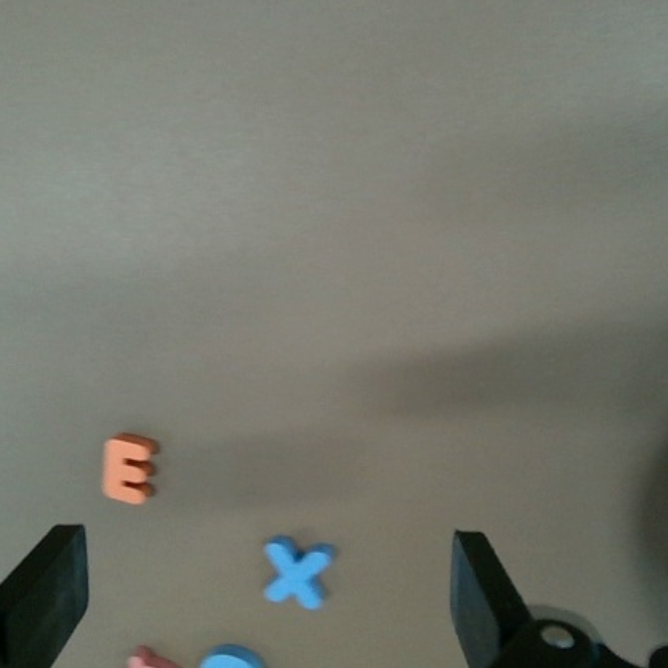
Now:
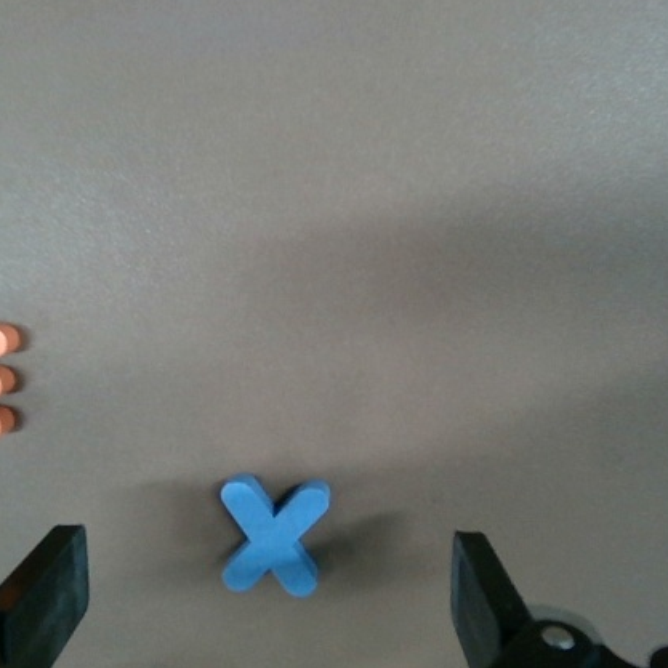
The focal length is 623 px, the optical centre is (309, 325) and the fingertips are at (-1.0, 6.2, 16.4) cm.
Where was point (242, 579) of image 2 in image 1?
[275, 595]
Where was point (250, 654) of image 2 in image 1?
[280, 635]
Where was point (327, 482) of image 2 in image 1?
[332, 546]
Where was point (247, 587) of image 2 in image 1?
[278, 599]
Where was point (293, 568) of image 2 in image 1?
[307, 593]
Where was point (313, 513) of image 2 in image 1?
[319, 565]
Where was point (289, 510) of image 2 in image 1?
[305, 561]
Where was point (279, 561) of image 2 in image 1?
[298, 588]
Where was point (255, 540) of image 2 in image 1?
[284, 575]
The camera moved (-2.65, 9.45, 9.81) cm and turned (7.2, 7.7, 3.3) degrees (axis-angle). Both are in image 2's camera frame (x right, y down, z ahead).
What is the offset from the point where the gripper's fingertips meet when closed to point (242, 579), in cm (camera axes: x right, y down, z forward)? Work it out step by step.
In image 1: (275, 595)
Lens distortion: small
Corrected for the turn = (275, 595) rotated by (-7.2, -7.7, -3.3) degrees = (204, 703)
Shift in y = 703 - 579 = 124 px
Pixels from centre = 703 - 325 = 378 px
Depth = (focal length × move down - pixels from centre × move ahead) / shift = (623 × 9.45 - 378 × 9.81) / 124 = (5887.35 - 3708.18) / 124 = 2179.17 / 124 = 17.6 cm
Right of the camera = (x - centre x) × depth / focal length = (242 - 309) × 17.6 / 623 = -1.9 cm
Down from the camera = (y - centre y) × depth / focal length = (579 - 325) × 17.6 / 623 = 7.2 cm
From the fingertips = (right, down, depth) - fingertips = (-1.9, 7.2, 17.6) - (-1.0, 6.2, 16.4) = (-0.9, 1.0, 1.2) cm
If I closed now, would that point be between the fingertips? maybe
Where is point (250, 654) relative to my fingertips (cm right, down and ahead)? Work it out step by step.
In image 1: (280, 635)
Lens distortion: small
Corrected for the turn = (280, 635) rotated by (-7.2, -7.7, -3.3) degrees = (212, 749)
Shift in y = 749 - 654 = 95 px
Pixels from centre = 749 - 325 = 424 px
Depth = (focal length × move down - pixels from centre × move ahead) / shift = (623 × 9.45 - 424 × 9.81) / 95 = (5887.35 - 4159.44) / 95 = 1727.91 / 95 = 18.2 cm
Right of the camera = (x - centre x) × depth / focal length = (250 - 309) × 18.2 / 623 = -1.7 cm
Down from the camera = (y - centre y) × depth / focal length = (654 - 325) × 18.2 / 623 = 9.6 cm
From the fingertips = (right, down, depth) - fingertips = (-1.7, 9.6, 18.2) - (-1.0, 6.2, 16.4) = (-0.7, 3.4, 1.8) cm
If I closed now, would that point be between the fingertips? no
